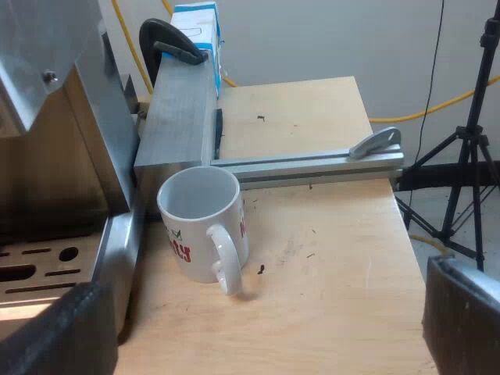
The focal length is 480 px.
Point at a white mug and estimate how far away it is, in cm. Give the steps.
Location: (200, 203)
Edge pixels: (193, 167), (213, 281)
Size in pixels = √((213 - 193)² + (281 - 167)²) = 116 px
Actual size ≈ 12.0 cm
Depth = focal length × actual size / size in pixels = 480 × 12.0 / 116 = 49.7 cm
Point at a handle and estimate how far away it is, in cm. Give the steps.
Location: (226, 269)
Edge pixels: (215, 224), (232, 294)
Size in pixels = √((232 - 215)² + (294 - 224)²) = 72 px
Actual size ≈ 6.9 cm
Depth = focal length × actual size / size in pixels = 480 × 6.9 / 72 = 46.0 cm
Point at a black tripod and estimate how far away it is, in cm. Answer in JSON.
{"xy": [471, 134], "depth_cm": 120.1}
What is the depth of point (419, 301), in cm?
46.1
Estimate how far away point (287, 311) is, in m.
0.466
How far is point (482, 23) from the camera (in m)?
1.253
